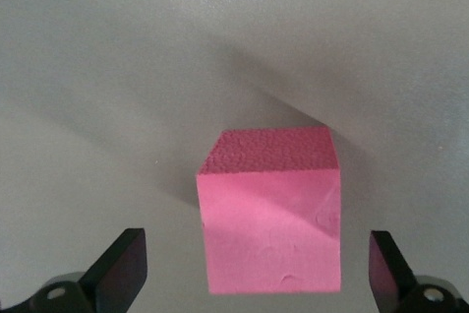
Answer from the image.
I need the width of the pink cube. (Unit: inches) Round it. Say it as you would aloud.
Two inches
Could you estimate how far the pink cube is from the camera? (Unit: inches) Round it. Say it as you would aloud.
Six inches
